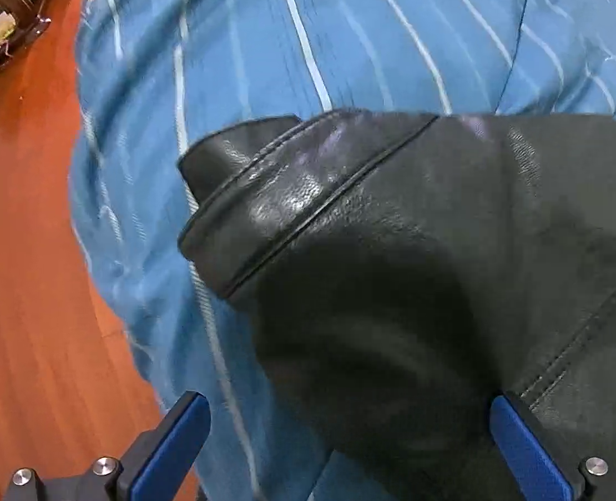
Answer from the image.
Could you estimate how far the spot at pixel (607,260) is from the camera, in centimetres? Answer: Measured from the camera, the spot at pixel (607,260) is 11.3 centimetres away.
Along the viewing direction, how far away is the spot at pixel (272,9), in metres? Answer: From where the picture was taken, the spot at pixel (272,9) is about 0.179 metres away.
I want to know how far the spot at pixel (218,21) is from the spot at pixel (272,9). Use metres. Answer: The distance of the spot at pixel (218,21) from the spot at pixel (272,9) is about 0.034 metres.
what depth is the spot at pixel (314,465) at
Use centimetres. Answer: The spot at pixel (314,465) is at a depth of 13.4 centimetres.
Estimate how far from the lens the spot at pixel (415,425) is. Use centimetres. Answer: The spot at pixel (415,425) is at a depth of 10.9 centimetres.
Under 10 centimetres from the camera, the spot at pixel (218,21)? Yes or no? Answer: no
